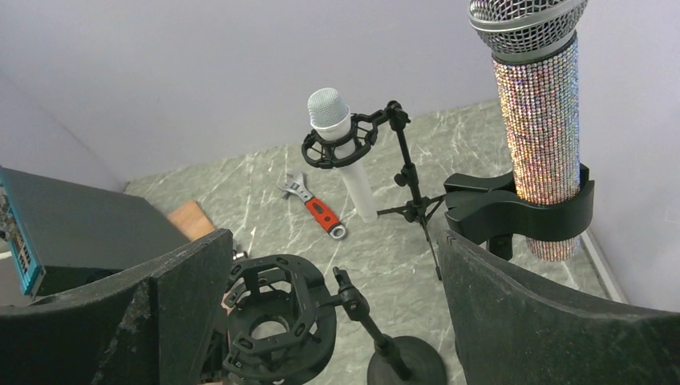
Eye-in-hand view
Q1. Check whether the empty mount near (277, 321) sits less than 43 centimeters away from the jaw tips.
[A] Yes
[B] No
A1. [A]

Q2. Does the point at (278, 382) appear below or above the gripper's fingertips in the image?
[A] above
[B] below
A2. [B]

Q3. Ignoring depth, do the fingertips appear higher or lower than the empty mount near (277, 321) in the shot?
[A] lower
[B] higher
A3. [B]

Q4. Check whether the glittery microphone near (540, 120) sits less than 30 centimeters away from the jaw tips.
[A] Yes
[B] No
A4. [A]

